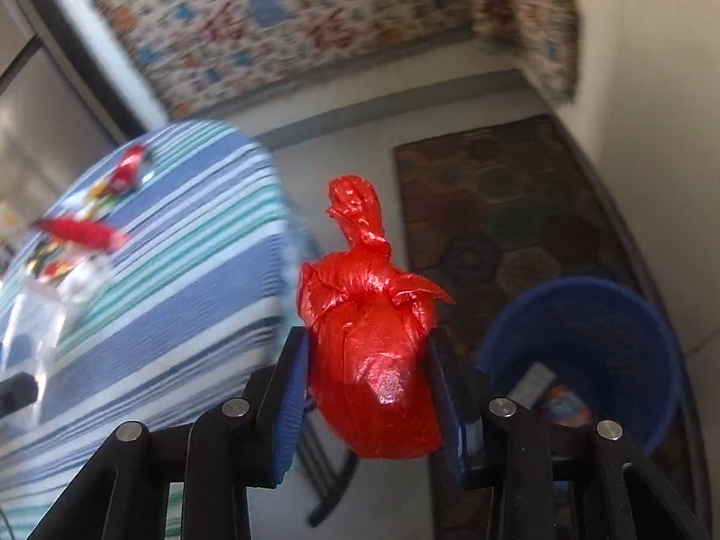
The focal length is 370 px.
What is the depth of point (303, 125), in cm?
109.7
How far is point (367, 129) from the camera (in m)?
1.11
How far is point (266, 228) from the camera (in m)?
0.30
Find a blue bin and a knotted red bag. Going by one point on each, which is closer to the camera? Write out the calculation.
Blue bin: at (605, 327), depth ~ 42.0 cm
Knotted red bag: at (368, 357), depth ~ 10.0 cm
Depths: 10.0 < 42.0
Answer: knotted red bag
